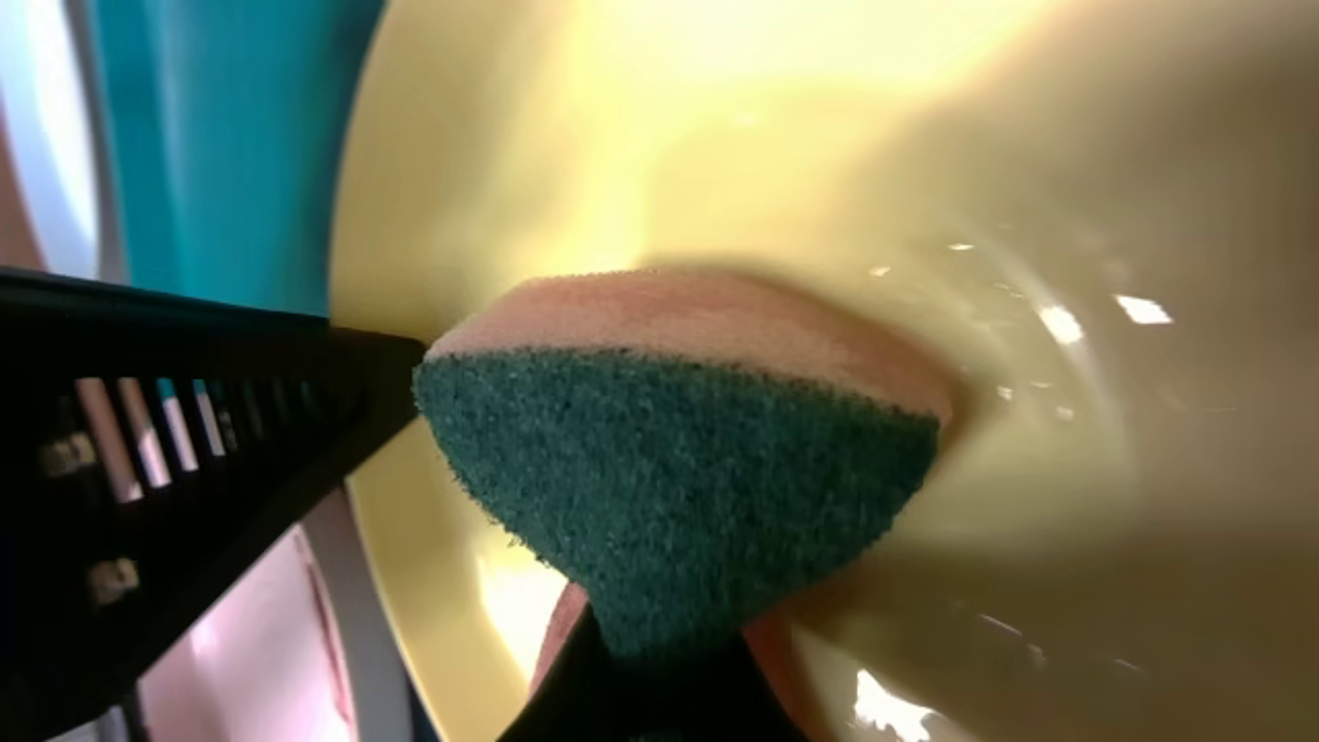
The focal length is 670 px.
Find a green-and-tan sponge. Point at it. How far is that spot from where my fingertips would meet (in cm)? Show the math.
Where the fingertips would meet: pixel (652, 613), depth ≈ 9.5 cm
Green-and-tan sponge: pixel (685, 423), depth ≈ 6.7 cm
Ahead = object depth - fingertip depth = 6.7 - 9.5 = -2.8 cm
Right of the fingertips ≈ 0.3 cm
Down from the fingertips ≈ -2.9 cm
Distance = √(ahead² + right² + down²) = √((-2.8)² + 0.3² + (-2.9)²) = 4.0 cm
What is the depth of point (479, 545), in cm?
15.0
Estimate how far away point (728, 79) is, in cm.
9.2
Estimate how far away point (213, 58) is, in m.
0.212
